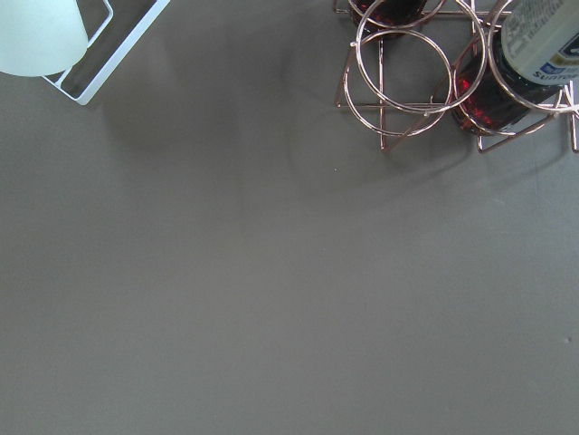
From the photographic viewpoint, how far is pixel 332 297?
372 mm

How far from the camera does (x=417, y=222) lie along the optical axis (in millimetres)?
378

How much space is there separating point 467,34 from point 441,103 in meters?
0.074

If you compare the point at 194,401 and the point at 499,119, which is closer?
the point at 499,119

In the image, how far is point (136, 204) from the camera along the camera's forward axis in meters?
0.378

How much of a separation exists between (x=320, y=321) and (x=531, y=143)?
25.1 centimetres

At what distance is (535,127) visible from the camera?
1.164 ft

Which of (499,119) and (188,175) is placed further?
(188,175)

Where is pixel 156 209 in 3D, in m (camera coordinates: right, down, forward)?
(-0.120, -0.009, 0.377)

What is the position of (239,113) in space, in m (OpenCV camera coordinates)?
(-0.046, -0.097, 0.384)

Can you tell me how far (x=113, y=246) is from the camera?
37.5cm

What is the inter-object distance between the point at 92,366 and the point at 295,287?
18.9 cm

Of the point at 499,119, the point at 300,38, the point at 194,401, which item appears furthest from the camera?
the point at 300,38

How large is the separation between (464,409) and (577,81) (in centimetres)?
31.6

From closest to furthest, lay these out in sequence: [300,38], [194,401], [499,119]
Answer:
[499,119] → [194,401] → [300,38]

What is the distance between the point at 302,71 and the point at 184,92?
11.0cm

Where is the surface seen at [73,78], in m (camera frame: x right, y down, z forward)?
(-0.195, -0.128, 0.379)

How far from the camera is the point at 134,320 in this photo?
0.369m

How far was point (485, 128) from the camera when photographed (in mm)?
346

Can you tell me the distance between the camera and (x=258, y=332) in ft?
1.213

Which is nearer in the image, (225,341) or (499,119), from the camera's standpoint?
(499,119)

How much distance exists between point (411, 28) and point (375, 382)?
1.037 ft

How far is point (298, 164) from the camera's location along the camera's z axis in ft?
1.251
